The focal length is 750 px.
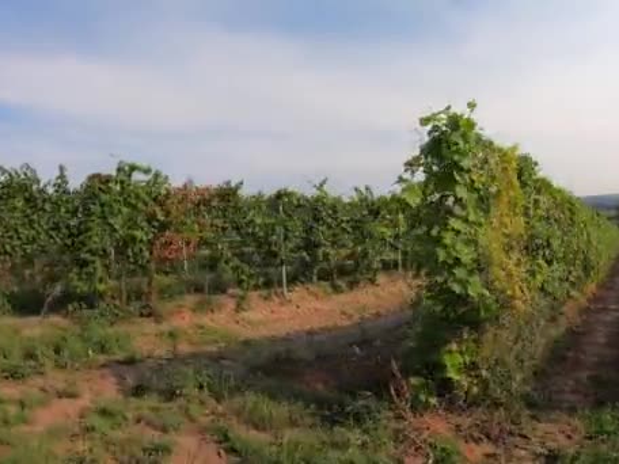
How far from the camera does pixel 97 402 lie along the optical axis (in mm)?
7875

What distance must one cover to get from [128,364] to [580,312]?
39.4 ft

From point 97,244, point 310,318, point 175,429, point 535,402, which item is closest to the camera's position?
point 175,429

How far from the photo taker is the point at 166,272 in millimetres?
15296

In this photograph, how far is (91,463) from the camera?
254 inches

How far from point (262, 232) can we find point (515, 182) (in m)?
8.48

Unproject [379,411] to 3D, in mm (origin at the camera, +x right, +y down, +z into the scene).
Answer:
(719, 1850, 7655)

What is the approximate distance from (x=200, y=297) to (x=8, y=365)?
597cm

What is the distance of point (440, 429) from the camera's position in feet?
25.1

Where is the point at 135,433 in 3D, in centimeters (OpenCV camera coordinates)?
(-167, 193, 720)

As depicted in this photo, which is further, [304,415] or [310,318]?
[310,318]

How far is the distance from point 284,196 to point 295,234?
3.87 feet

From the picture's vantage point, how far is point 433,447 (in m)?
7.06

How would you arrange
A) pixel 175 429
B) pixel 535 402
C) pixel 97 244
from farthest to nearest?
pixel 97 244, pixel 535 402, pixel 175 429

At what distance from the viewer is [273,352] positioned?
10.7m

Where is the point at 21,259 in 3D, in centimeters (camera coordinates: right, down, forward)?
(-582, 56, 1528)

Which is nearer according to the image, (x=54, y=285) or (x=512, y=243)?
(x=512, y=243)

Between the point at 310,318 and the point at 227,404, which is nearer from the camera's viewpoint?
the point at 227,404

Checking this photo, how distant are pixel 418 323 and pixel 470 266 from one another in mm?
898

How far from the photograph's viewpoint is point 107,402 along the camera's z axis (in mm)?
7839

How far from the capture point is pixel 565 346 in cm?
1250

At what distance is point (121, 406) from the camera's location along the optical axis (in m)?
7.75

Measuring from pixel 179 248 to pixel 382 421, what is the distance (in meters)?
7.41
